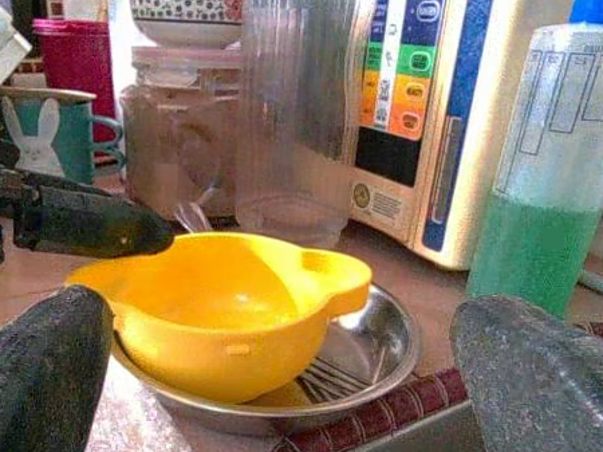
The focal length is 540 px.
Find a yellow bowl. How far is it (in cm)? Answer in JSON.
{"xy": [223, 315], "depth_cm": 29.7}
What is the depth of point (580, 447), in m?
0.07
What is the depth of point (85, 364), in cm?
8.4
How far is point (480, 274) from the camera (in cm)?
33.8
